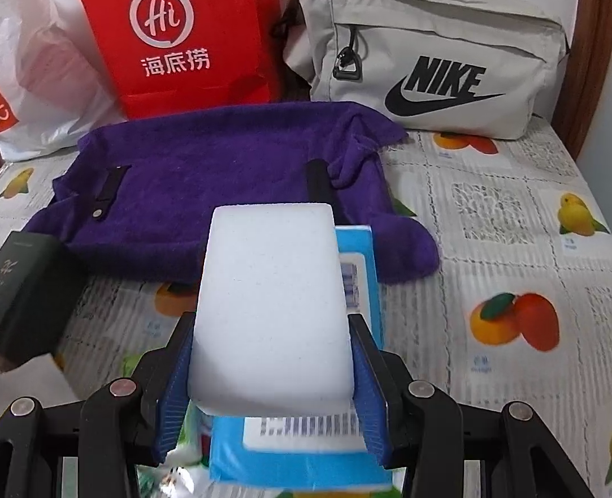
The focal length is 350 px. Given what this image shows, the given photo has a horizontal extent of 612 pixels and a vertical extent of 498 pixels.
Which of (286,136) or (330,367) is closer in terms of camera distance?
(330,367)

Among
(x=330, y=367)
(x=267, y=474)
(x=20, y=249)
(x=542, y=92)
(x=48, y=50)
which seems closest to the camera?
(x=330, y=367)

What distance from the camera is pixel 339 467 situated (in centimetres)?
14.0

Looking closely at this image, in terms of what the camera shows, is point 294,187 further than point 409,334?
Yes

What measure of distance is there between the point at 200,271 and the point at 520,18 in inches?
17.21

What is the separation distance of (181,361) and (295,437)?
88 millimetres

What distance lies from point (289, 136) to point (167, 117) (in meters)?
0.153

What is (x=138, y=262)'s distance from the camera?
0.256 m

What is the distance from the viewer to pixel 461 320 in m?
0.241

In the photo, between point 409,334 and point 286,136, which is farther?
point 286,136

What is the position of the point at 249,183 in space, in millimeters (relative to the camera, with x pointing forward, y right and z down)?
(339, -56, -65)

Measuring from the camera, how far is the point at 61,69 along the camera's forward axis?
338mm

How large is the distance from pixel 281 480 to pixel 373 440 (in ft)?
0.297

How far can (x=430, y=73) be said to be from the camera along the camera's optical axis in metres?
0.328

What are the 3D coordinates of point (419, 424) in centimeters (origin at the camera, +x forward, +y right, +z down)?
(7.2, 2.7, 4.1)

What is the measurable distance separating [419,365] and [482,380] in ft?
0.161

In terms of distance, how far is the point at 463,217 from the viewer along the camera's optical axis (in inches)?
11.99

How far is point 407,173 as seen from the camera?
34.5 cm

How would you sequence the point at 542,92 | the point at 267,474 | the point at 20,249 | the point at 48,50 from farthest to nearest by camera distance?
1. the point at 542,92
2. the point at 48,50
3. the point at 20,249
4. the point at 267,474

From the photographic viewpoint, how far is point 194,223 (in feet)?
1.012

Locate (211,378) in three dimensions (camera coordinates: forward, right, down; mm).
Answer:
(96, -27, 39)

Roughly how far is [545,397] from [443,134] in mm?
313

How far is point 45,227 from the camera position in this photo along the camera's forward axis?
283 mm
